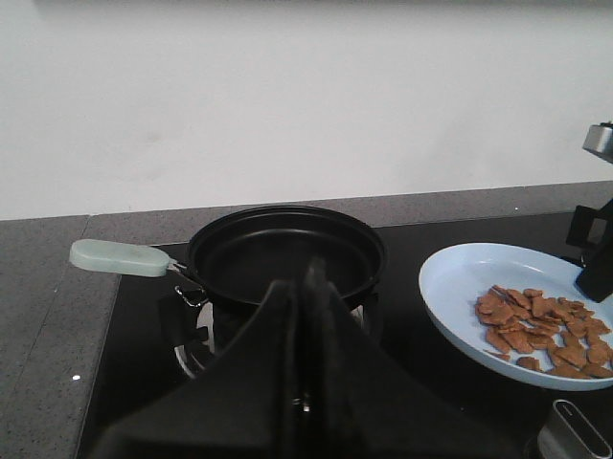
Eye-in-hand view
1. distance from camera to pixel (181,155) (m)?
0.620 metres.
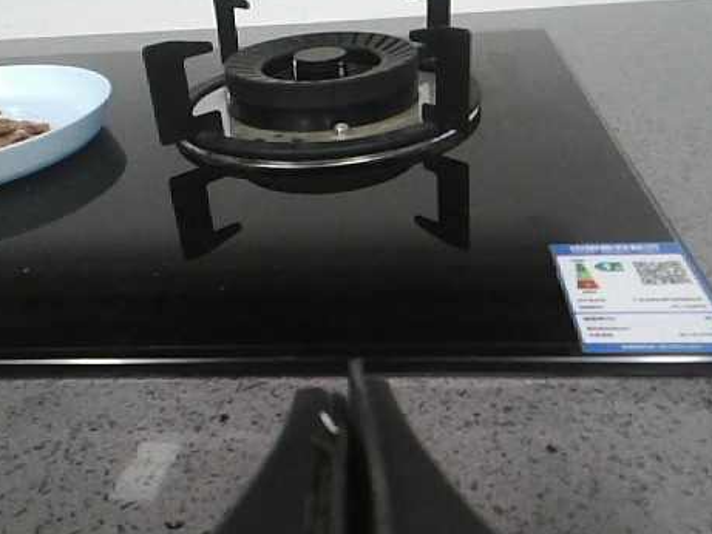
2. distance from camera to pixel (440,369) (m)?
0.234 metres.
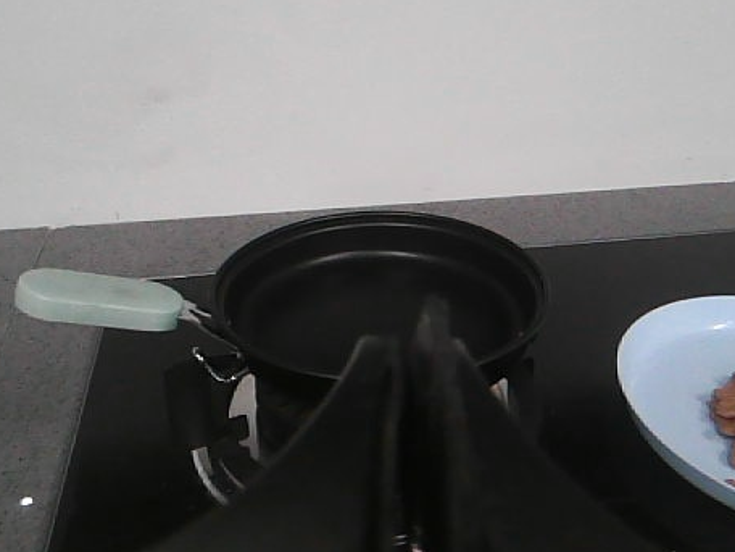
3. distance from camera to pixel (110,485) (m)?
0.402 metres.
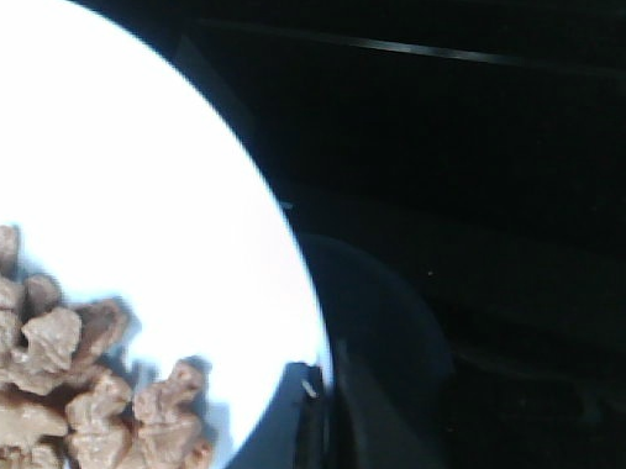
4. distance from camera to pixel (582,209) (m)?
0.190 metres.
